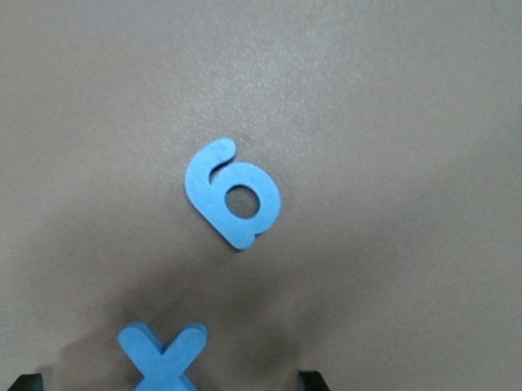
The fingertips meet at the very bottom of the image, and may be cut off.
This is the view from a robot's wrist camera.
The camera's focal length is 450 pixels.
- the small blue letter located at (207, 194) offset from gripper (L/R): 13 millimetres to the right
